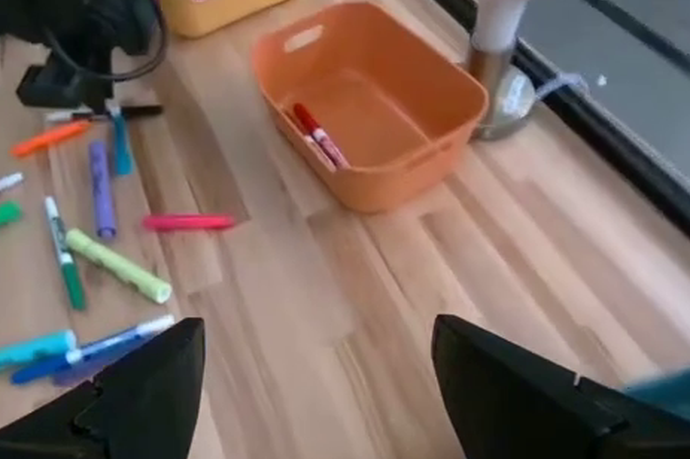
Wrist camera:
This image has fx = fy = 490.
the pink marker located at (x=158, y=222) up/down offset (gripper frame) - Down 3.0 inches.
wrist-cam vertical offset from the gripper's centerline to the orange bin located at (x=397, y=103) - Up 0.9 inches.
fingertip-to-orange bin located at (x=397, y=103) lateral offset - Right 4.3 inches.
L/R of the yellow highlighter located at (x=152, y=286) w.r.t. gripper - Left.
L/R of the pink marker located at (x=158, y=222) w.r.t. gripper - Left.
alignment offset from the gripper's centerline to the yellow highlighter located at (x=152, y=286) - Left 4.6 inches / down 4.5 inches.
